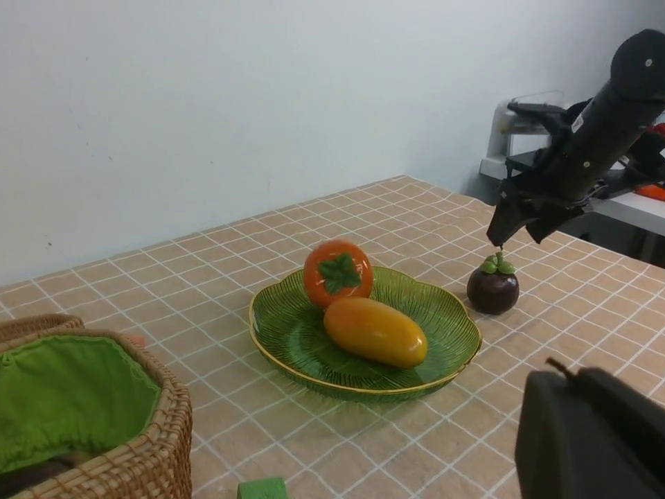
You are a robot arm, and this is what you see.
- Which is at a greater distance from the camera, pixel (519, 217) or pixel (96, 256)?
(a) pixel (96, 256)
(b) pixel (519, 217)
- (a)
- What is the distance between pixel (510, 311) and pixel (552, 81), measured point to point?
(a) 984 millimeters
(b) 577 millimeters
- (a)
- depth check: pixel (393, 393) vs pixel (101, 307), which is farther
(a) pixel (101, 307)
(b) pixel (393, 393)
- (a)
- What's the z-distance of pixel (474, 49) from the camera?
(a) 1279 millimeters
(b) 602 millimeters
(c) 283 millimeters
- (a)
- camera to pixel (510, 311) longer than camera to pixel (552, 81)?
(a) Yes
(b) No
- (b)
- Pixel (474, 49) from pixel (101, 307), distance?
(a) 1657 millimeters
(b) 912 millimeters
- (b)
